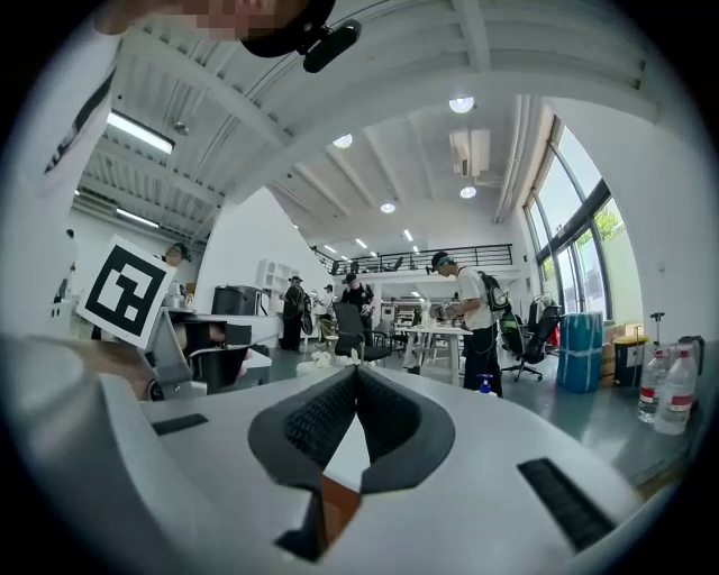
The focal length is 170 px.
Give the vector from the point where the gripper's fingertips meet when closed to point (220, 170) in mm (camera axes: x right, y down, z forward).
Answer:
(-1979, -1689, 1617)

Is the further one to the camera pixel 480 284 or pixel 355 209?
pixel 355 209

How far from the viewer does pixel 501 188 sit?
4029 millimetres

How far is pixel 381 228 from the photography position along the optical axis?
22.369 feet

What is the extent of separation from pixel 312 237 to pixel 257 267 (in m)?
5.67

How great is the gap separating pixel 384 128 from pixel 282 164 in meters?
3.96

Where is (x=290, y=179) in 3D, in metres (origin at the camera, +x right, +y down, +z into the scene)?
(-2.623, -3.973, 5.501)

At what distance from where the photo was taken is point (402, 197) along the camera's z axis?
605.5 centimetres

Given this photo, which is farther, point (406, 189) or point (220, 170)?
point (406, 189)

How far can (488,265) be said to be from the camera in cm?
479.0

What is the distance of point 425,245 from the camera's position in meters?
6.41

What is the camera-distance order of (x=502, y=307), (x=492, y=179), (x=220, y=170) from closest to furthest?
(x=502, y=307) → (x=220, y=170) → (x=492, y=179)

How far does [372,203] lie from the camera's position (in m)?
6.67

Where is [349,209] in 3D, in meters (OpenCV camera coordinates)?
(-0.473, -3.433, 7.323)

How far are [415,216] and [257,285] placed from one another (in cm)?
587.1

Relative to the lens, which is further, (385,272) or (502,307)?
(385,272)

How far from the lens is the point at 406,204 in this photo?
6.37 m

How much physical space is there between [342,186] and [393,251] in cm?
343.4

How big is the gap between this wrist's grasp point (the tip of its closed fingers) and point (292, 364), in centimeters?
277.3

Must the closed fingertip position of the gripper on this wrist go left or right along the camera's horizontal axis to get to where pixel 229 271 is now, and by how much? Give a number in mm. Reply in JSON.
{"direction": "left", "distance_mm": 2172}

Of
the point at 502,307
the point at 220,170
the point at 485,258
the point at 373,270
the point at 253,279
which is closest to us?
the point at 502,307

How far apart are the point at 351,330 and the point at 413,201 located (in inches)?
245.70

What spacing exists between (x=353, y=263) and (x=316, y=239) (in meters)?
2.42

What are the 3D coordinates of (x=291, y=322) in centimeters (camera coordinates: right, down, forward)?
(-138.9, 76.9, 324.1)

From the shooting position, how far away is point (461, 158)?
10.461 ft

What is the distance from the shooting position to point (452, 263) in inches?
61.02

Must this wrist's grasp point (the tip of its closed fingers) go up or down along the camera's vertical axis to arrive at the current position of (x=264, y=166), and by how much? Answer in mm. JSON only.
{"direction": "up", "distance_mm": 1386}
